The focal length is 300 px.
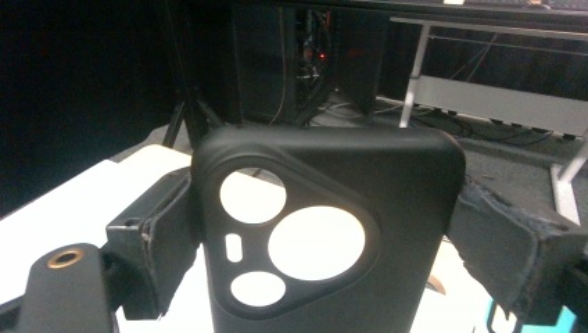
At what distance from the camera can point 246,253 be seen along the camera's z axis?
87mm

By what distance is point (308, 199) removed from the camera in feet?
0.267

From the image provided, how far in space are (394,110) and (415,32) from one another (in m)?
0.473

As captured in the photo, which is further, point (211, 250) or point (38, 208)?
point (38, 208)

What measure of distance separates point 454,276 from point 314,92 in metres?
1.617

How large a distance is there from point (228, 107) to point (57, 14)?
72.3cm

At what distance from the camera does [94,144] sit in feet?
4.223

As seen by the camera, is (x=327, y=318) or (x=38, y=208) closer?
(x=327, y=318)

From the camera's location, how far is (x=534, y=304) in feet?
0.212

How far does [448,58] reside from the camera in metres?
1.574

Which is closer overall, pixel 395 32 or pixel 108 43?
pixel 108 43

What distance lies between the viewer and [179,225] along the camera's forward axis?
0.251 feet

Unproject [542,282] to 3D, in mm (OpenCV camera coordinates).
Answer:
(52, 25, 63)

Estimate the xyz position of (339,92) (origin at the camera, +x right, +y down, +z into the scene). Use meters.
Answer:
(0.334, -0.536, 2.204)

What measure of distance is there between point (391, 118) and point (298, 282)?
193.6cm

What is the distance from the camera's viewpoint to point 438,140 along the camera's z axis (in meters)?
0.080

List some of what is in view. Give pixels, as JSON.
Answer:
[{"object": "black phone case", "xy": [333, 229]}]

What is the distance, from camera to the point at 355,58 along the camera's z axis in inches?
66.88
